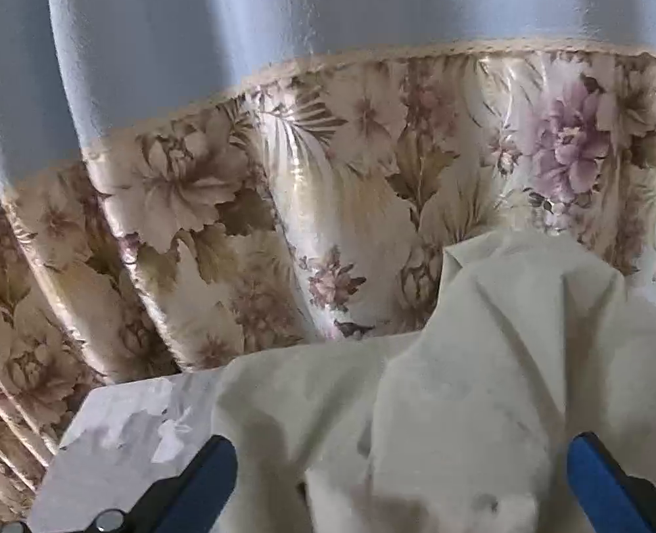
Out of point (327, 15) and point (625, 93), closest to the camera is point (327, 15).
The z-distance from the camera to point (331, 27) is 27.7 cm.
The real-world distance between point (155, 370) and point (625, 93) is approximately 67.8 cm.
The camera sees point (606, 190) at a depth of 34.9 cm.
